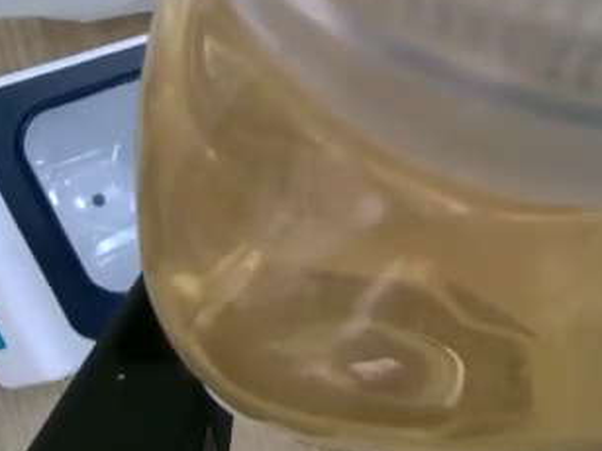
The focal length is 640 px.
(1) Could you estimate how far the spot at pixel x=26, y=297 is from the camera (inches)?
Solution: 8.6 in.
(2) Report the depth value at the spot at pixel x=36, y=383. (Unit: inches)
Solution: 9.8 in.
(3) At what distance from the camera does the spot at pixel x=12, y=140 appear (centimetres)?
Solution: 21.3 cm.
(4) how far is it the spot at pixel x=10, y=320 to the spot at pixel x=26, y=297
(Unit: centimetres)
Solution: 1.0 cm.
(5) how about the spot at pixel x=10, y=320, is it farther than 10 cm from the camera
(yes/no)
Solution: Yes.
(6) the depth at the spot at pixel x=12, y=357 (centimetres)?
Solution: 23.0 cm.
